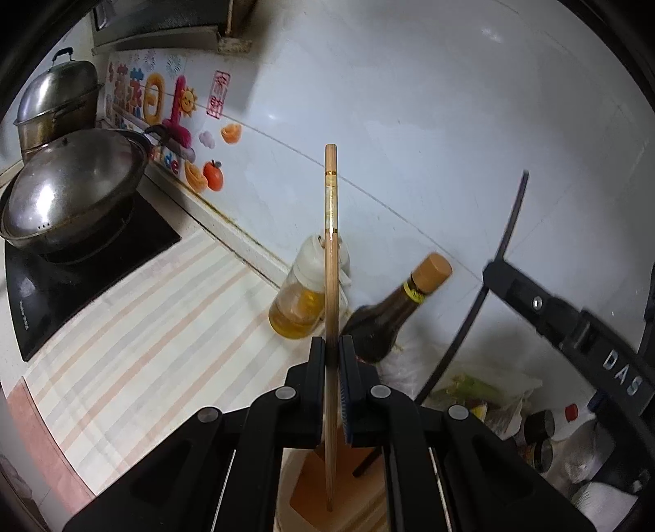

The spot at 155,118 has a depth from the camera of 379 millimeters.
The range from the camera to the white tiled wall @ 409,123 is 218 millimeters.
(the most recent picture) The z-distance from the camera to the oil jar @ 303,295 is 324 millimeters.
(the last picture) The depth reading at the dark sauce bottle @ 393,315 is 292 millimeters.
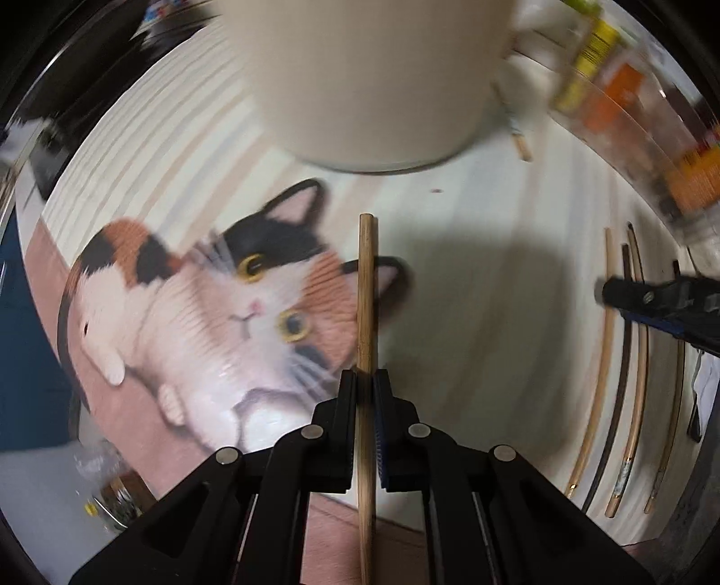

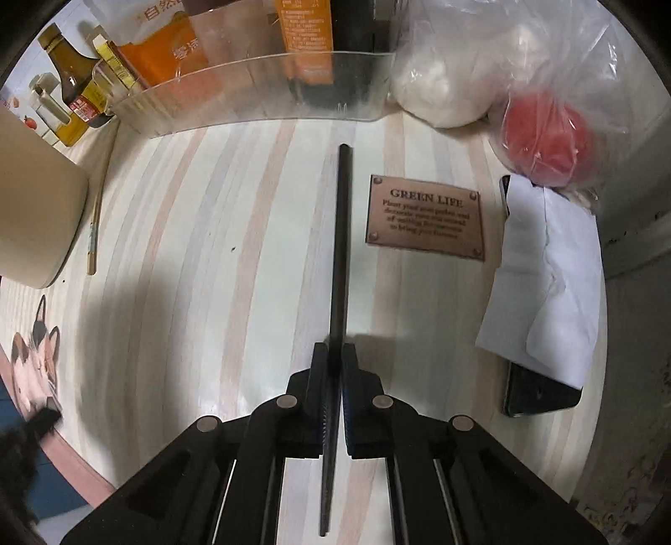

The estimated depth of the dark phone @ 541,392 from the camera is 112 millimeters.
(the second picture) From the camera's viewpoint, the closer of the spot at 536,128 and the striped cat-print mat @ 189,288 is the striped cat-print mat @ 189,288.
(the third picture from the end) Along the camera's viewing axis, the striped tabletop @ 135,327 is 285 millimeters out.
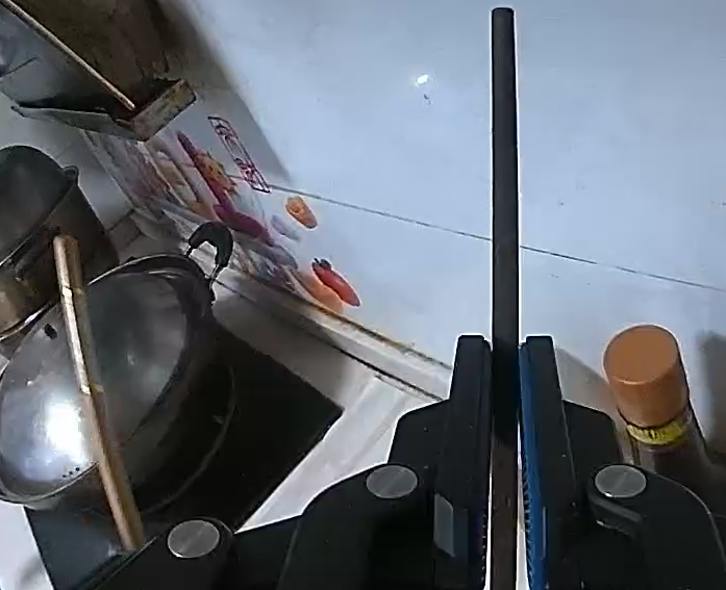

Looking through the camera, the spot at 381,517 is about 75 millimeters away.
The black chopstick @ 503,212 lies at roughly 128 millimeters from the camera.
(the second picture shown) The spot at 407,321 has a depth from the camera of 124 millimeters.
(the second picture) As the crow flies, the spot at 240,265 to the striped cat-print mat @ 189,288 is 33 millimeters.
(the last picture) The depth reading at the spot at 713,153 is 200 millimeters.
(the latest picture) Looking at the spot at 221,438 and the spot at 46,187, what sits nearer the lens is the spot at 221,438.
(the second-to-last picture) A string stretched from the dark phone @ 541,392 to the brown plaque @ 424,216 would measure 137 millimeters.
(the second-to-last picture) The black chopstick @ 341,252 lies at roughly 145 millimeters from the camera.
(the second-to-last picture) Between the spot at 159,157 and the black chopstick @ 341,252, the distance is 192 millimeters.
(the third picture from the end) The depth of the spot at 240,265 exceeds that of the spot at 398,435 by 51 millimeters.
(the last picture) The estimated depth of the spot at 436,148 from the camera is 327 millimeters.
